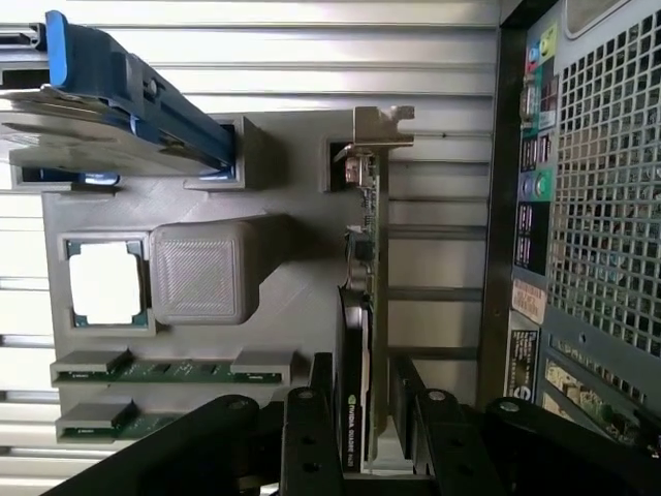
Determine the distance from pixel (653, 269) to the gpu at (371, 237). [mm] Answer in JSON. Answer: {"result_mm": 101}
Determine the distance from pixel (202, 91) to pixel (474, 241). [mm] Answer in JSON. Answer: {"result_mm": 194}
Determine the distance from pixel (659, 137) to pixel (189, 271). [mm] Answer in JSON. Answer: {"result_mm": 151}
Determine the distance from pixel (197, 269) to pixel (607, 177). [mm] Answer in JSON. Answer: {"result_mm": 152}
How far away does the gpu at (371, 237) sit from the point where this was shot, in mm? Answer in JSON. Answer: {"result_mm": 181}
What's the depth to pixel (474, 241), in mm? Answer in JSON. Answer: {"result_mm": 255}
